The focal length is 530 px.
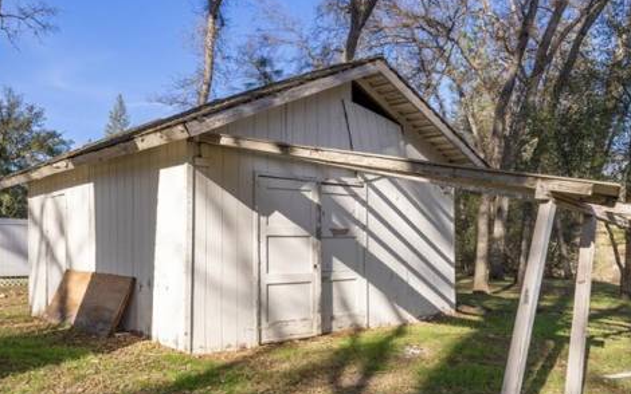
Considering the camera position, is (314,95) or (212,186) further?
(314,95)

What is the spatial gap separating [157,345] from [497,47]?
54.2 ft

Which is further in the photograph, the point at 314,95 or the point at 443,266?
the point at 443,266

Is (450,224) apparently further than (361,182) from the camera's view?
Yes

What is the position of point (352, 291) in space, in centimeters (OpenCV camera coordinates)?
(54, 141, 776)

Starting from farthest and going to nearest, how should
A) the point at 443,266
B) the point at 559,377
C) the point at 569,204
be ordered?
the point at 443,266 > the point at 559,377 > the point at 569,204

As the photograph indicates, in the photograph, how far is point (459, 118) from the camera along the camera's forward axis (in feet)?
73.9

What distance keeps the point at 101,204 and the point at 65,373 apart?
3.02m

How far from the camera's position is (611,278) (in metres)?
23.3

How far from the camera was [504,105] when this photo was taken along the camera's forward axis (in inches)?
547

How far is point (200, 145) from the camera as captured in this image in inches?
241

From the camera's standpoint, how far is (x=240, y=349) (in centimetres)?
634

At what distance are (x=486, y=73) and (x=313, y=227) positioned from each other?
14636 millimetres

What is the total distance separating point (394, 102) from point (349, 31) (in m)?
7.04

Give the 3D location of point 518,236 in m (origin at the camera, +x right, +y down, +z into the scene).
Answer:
(7.73, 1.53, 20.14)

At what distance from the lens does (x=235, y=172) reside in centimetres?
649

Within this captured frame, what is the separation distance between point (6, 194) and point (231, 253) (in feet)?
61.3

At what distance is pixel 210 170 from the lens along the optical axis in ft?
20.5

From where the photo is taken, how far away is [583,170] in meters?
13.2

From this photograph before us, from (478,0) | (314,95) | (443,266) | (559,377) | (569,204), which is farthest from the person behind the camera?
(478,0)

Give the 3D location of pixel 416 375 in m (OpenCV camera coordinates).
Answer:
(1.05, 1.87, 5.40)

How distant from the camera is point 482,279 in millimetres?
13722

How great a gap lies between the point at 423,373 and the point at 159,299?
323 centimetres
